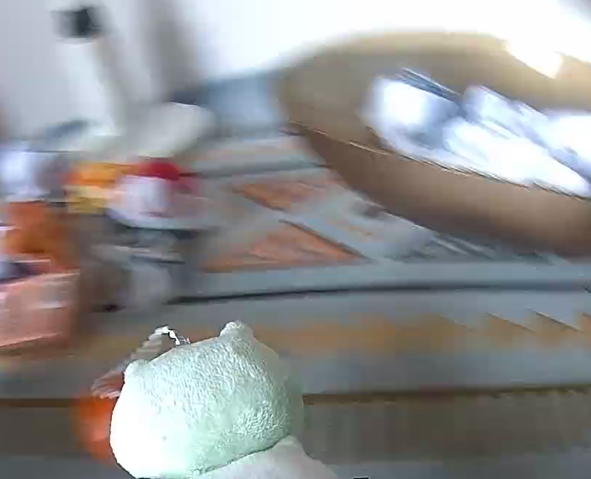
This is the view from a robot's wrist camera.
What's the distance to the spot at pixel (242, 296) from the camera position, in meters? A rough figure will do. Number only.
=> 0.22
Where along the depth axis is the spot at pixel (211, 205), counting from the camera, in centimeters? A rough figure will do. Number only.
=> 29
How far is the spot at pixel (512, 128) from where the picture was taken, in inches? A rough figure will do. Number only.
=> 9
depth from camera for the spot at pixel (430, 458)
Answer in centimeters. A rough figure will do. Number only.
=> 14
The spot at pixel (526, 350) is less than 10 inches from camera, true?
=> Yes.
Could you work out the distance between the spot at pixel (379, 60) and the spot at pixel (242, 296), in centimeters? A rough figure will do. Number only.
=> 24
